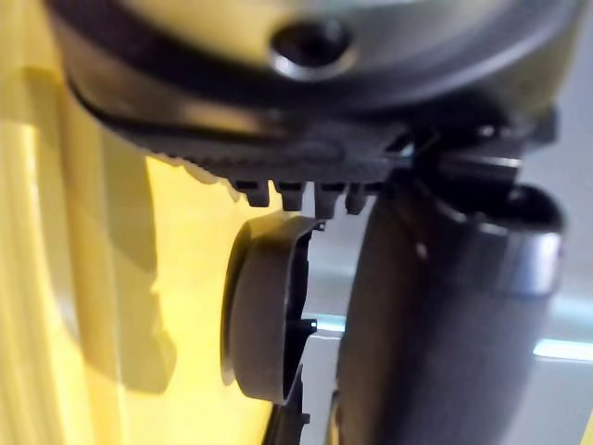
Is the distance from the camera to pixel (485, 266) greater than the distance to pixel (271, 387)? no
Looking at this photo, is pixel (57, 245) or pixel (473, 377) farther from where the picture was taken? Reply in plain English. When pixel (57, 245) and pixel (473, 377) are compared by camera distance, the farther is pixel (57, 245).
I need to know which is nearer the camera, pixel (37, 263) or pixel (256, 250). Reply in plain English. Of pixel (37, 263) and pixel (256, 250), the camera is closer to pixel (37, 263).
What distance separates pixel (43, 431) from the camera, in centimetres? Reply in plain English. The camera is separated from pixel (43, 431) by 6.6 centimeters.
